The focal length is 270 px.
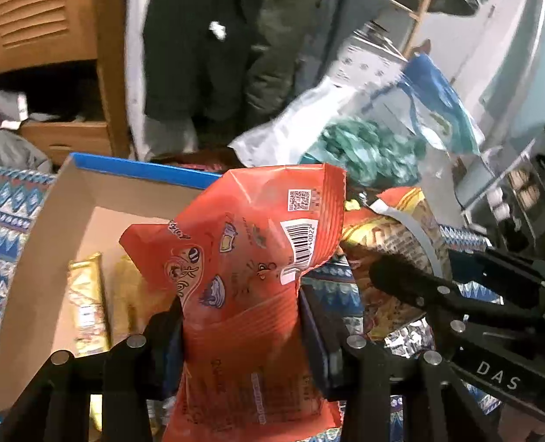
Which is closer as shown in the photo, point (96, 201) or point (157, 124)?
point (96, 201)

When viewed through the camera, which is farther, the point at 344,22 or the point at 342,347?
the point at 344,22

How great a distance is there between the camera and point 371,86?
20.62 inches

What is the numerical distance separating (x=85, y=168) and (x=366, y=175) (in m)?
0.441

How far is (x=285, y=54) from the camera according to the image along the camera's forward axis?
0.395 metres

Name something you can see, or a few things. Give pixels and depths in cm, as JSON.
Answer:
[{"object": "red snack bag", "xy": [246, 259], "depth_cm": 9.5}, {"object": "gold snack bar", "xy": [87, 303], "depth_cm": 23.3}, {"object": "open cardboard box", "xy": [81, 198], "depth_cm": 27.4}]

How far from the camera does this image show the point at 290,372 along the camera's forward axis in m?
0.093

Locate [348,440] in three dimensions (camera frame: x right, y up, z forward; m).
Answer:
(0.019, -0.049, 0.043)

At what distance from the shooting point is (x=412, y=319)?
0.411 ft

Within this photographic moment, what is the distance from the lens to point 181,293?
0.306ft

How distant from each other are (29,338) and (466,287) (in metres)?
0.718

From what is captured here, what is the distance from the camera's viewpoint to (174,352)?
3.02 inches

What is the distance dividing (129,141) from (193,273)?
81.4cm

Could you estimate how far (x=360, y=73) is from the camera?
0.634 metres

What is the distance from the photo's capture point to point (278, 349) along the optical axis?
0.311 ft

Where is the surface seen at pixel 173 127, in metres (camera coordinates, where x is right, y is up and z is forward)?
(-0.269, 0.262, 0.673)

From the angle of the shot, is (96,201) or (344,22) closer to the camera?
(96,201)

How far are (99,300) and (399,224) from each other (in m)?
0.293
